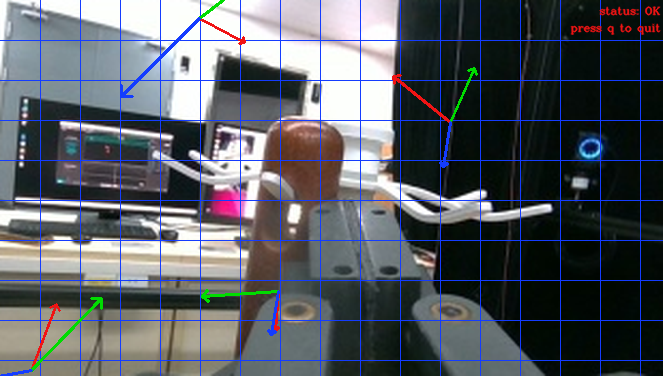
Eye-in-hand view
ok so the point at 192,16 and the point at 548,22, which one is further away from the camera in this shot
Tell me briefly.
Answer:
The point at 192,16 is further away.
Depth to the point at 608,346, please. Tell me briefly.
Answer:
Roughly 119 cm.
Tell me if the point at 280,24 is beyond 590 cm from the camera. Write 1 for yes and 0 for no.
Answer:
0
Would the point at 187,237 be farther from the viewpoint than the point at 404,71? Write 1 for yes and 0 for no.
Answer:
0
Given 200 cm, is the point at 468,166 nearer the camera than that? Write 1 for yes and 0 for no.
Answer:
1
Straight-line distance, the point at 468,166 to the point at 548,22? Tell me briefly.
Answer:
Straight line: 41 cm.
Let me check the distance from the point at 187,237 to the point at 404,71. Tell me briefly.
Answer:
I'd say 105 cm.
